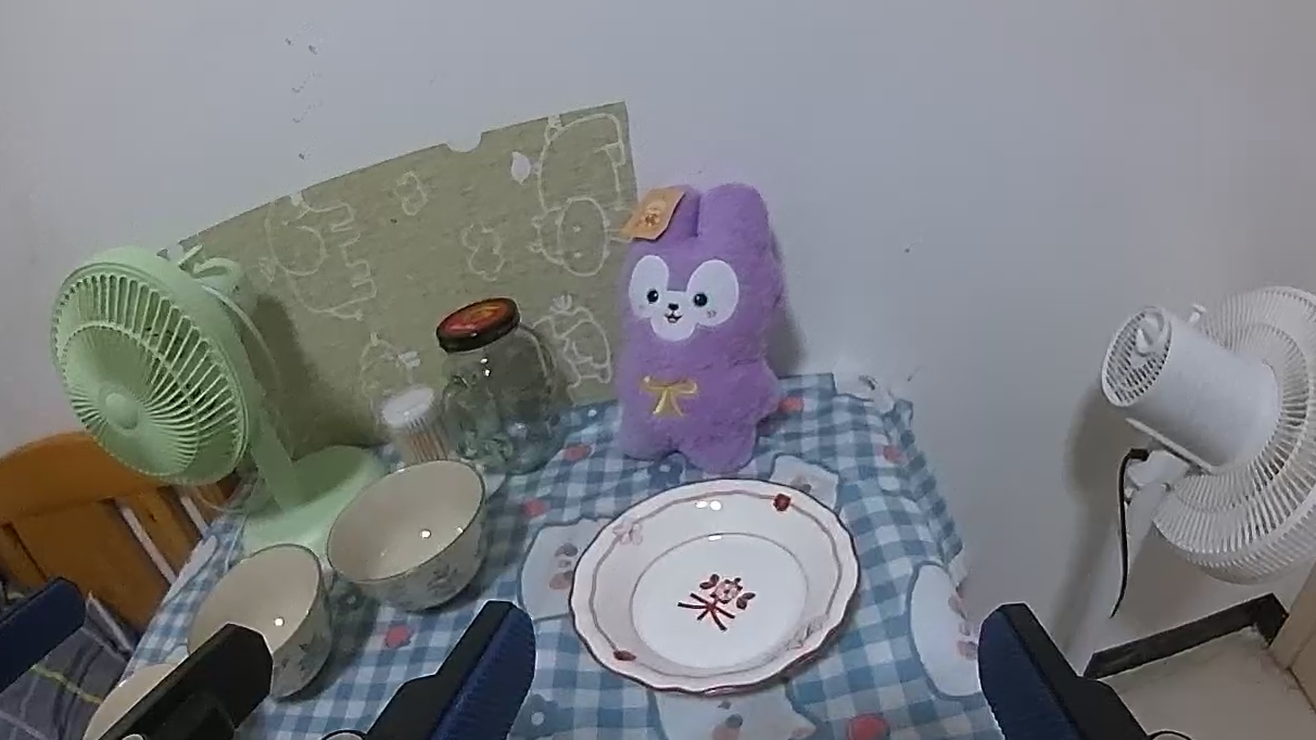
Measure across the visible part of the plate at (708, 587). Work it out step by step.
Real span: about 17.6 cm
Edges: (572, 586), (855, 586)
Apparent span = 855 - 572 = 283 px
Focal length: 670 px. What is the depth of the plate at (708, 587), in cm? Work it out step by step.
Distance = focal length * real span / apparent span = 670 * 17.6 / 283 = 41.7 cm
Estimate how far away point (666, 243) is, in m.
0.507
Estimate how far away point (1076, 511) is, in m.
0.800
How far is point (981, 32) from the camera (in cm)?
47.5
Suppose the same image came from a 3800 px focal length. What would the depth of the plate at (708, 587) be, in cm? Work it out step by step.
Distance = focal length * real span / apparent span = 3800 * 17.6 / 283 = 236.3 cm
